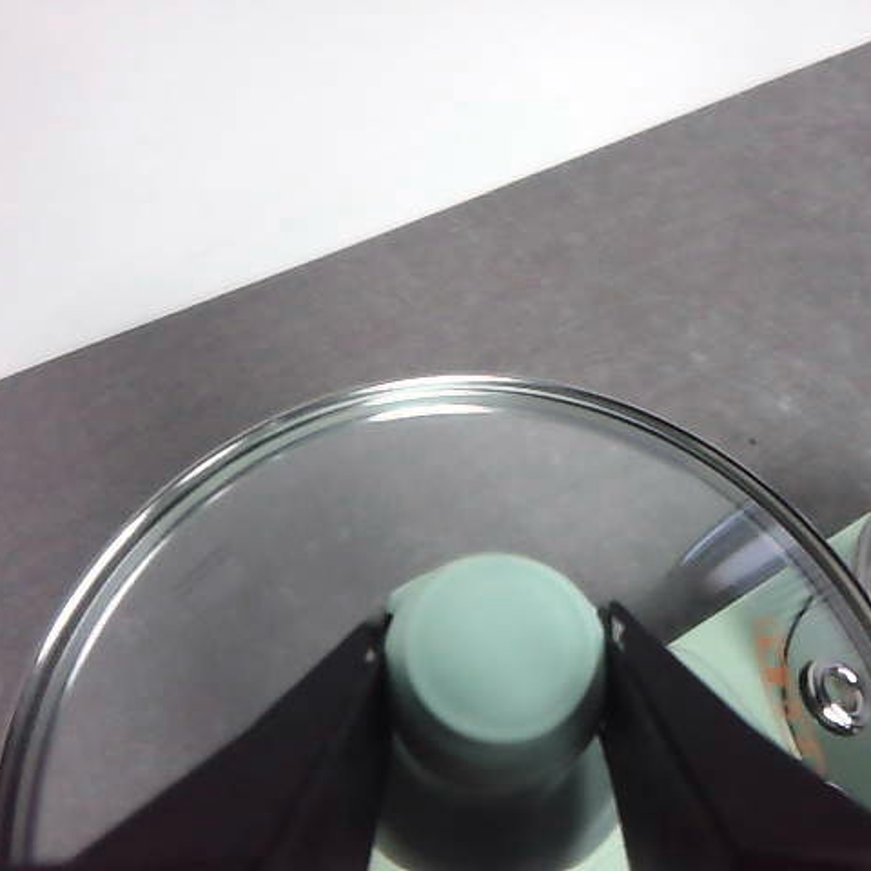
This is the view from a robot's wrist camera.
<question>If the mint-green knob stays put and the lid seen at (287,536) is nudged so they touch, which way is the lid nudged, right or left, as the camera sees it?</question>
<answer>right</answer>
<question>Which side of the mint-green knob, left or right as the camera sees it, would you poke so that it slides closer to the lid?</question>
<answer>right</answer>
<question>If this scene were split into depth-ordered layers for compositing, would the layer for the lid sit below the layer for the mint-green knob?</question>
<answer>yes</answer>
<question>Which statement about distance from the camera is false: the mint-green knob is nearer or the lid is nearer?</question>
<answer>the lid is nearer</answer>
